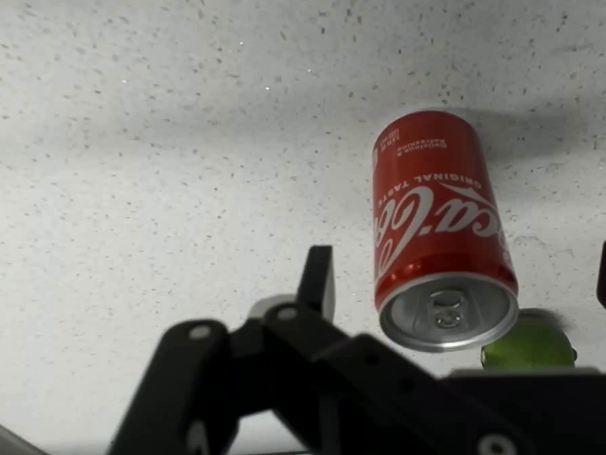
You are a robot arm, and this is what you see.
Q: Any idea how wide the small red cylindrical can at 445,279 is?
A: Approximately 5.4 cm
Q: Tell me the actual length of the small red cylindrical can at 445,279.
A: Approximately 11.1 cm
Q: What's the z-distance of the small red cylindrical can at 445,279 from the camera?
A: Approximately 18.4 cm
